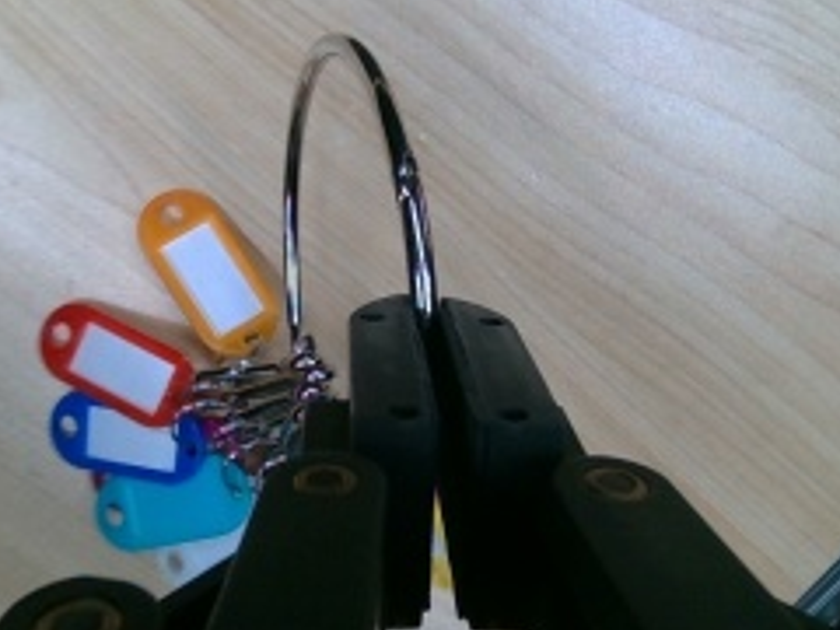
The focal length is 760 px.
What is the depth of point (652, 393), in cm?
22.2
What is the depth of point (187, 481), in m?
0.209
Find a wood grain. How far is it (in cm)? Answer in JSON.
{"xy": [757, 117], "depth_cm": 20.6}
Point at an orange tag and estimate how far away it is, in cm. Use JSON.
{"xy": [190, 239], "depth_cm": 19.9}
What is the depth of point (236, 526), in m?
0.215
